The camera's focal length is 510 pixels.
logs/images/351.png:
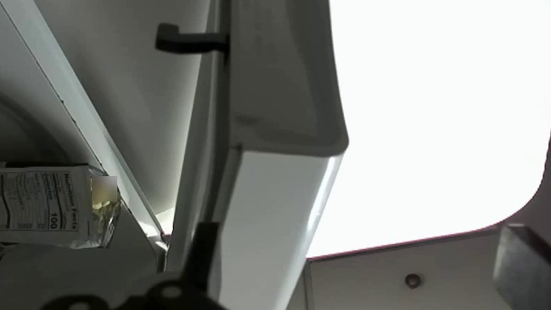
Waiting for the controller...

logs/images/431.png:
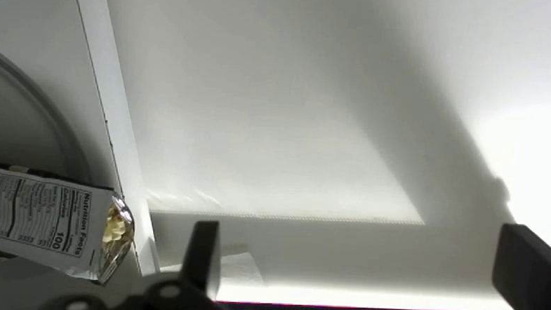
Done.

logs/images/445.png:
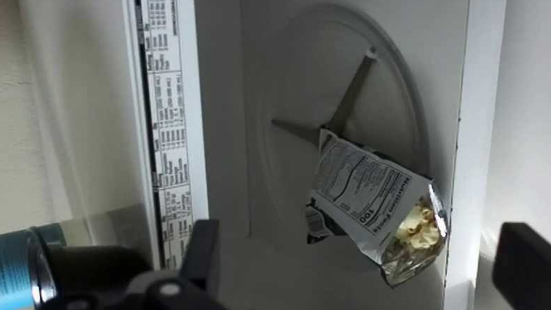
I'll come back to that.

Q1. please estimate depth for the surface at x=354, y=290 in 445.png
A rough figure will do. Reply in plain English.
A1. I'd estimate 54 centimetres.

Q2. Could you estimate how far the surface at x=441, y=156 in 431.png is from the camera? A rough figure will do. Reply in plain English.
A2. Approximately 46 centimetres.

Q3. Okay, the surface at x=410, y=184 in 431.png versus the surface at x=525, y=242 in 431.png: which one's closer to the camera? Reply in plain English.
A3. The surface at x=525, y=242 in 431.png is closer.

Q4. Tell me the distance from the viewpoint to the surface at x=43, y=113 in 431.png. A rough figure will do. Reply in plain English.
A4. The depth is 42 centimetres.

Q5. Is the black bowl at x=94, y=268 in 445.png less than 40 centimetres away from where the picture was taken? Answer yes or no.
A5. Yes

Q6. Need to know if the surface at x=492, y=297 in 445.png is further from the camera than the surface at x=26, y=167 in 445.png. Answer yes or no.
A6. No

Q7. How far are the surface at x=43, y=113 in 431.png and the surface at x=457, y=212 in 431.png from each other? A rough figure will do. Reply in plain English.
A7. I'd say 38 centimetres.

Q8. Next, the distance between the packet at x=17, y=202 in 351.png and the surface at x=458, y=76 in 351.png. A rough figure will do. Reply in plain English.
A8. About 42 centimetres, straight-line.

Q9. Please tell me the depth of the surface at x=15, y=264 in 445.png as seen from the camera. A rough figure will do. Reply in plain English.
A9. 38 centimetres, roughly.

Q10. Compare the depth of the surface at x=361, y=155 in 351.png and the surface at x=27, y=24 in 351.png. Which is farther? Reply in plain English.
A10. I think the surface at x=361, y=155 in 351.png.

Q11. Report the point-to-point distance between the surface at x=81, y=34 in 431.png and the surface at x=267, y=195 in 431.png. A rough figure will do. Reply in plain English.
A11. approx 22 centimetres

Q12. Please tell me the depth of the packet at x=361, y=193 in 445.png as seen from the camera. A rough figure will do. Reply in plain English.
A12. 44 centimetres, roughly.

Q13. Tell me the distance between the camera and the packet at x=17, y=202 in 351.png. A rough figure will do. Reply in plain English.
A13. It's about 45 centimetres away.

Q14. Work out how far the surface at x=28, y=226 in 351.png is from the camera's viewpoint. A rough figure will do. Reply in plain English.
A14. The camera is 45 centimetres from the surface at x=28, y=226 in 351.png.

